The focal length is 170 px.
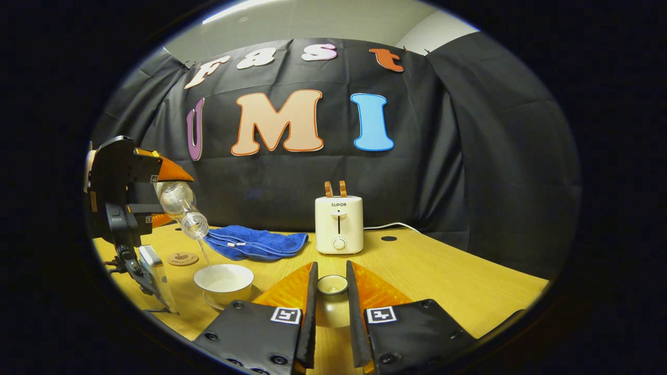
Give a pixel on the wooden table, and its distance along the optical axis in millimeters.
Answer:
(443,276), 248 millimeters

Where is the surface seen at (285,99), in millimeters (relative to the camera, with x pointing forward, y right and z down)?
(618, -216, -463)

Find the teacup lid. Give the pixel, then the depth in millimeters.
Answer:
[332, 285], 116 millimeters

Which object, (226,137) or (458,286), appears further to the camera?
(226,137)

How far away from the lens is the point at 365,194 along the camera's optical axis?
2.220ft

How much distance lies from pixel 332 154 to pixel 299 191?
0.213m

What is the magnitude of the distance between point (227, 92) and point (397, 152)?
0.889 m

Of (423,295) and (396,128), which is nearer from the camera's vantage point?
(423,295)

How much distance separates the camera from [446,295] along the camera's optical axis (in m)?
0.180

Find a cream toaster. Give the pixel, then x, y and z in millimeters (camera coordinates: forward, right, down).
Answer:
(339,223), at (434, 14, 97)

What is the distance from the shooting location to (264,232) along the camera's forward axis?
57.9 centimetres

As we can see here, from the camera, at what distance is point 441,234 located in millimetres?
654

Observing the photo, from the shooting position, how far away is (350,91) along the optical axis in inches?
25.59

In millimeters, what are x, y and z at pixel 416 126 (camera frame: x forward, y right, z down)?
(651, 378, -338)

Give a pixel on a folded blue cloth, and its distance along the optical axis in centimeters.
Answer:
(255, 242), 44.8 centimeters

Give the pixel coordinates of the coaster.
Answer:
(182, 258)

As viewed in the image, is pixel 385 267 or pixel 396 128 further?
pixel 396 128

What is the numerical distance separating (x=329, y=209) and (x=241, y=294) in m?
0.319

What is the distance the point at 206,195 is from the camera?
621mm

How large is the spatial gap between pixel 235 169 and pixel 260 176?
0.122 meters

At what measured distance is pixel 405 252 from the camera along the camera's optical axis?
42.1 cm

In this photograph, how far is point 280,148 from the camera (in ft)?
2.097
